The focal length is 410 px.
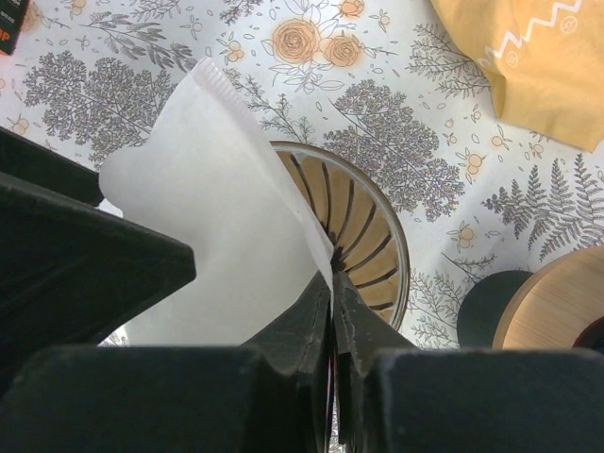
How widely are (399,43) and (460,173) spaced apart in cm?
11.9

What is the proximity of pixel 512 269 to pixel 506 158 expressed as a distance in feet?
0.295

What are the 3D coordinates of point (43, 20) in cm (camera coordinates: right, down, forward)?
(-22.2, -17.8, 36.9)

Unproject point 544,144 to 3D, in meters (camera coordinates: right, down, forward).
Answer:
(0.196, -0.066, 0.315)

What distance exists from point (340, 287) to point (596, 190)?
29.7cm

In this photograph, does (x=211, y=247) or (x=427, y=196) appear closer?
(x=211, y=247)

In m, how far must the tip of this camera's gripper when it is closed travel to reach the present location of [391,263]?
0.033

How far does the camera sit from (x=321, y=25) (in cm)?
34.2

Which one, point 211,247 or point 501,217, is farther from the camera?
point 501,217

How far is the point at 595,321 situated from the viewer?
17.0 cm

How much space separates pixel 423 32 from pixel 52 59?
1.038 feet

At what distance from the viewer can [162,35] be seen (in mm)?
357

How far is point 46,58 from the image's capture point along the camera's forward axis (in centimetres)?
36.7

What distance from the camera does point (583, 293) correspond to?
0.171 m

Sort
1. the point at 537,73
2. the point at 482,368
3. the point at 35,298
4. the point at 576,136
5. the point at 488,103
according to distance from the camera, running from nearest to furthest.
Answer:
the point at 482,368, the point at 35,298, the point at 537,73, the point at 576,136, the point at 488,103

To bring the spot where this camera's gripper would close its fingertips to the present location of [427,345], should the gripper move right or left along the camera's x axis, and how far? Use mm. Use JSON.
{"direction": "right", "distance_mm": 88}

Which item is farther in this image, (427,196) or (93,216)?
(427,196)

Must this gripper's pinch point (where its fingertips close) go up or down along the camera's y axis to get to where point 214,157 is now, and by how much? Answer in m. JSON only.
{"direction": "up", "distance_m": 0.043}

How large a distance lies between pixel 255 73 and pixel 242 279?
247mm

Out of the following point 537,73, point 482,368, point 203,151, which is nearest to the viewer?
point 482,368

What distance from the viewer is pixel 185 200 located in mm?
140

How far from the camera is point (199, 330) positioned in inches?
5.96

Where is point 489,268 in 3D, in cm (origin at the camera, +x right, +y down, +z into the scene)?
(15.0, 3.3, 31.4)

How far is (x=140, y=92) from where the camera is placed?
1.166 feet

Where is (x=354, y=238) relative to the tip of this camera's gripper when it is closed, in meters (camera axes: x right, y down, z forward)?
(0.011, -0.015, 0.024)

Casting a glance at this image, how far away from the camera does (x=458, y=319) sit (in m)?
0.311

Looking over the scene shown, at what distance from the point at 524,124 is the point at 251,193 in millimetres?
256
